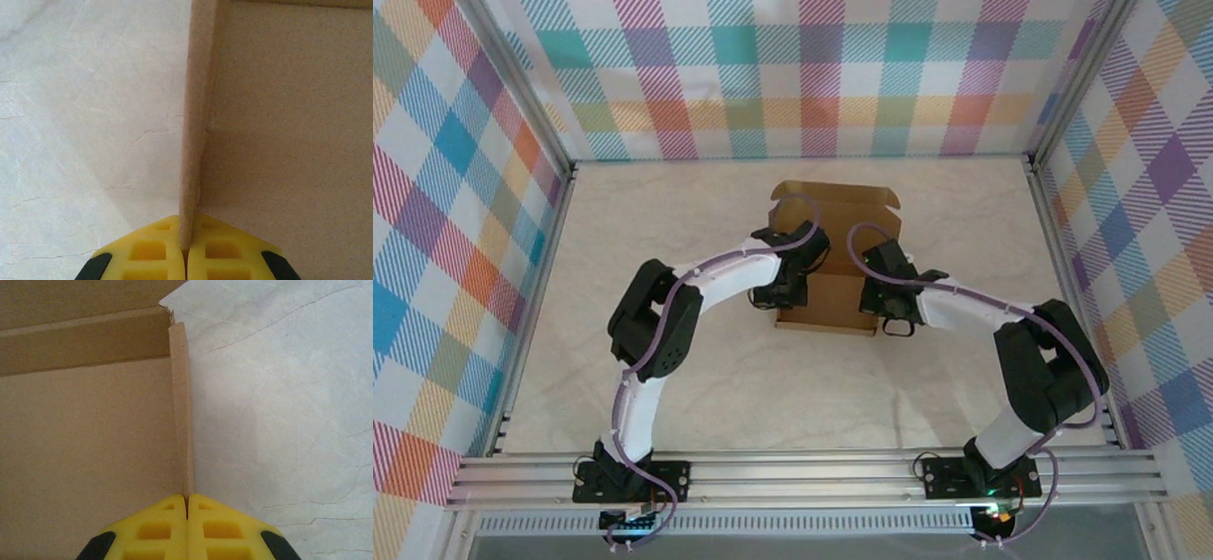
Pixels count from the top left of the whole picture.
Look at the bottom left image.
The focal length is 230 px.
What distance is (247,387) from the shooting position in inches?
4.92

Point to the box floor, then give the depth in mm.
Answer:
(87,443), 135 mm

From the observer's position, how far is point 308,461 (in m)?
0.118

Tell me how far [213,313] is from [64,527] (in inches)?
6.05

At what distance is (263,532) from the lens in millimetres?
63

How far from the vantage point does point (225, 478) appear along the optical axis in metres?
0.126

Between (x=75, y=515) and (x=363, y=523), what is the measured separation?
0.511ft

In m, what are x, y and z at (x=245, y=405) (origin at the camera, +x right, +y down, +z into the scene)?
(0.033, -0.008, 0.125)

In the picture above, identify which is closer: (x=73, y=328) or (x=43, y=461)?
(x=73, y=328)

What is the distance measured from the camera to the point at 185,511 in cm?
7.6

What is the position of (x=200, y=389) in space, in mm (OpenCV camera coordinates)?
(9, -17, 130)

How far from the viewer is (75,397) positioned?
0.451 feet

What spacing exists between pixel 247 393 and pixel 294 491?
57 mm

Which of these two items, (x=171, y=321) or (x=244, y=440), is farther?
(x=244, y=440)

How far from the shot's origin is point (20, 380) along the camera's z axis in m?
0.145

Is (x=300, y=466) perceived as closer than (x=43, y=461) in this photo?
Yes

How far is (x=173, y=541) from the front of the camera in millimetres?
60

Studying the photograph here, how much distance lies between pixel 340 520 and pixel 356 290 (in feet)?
0.385
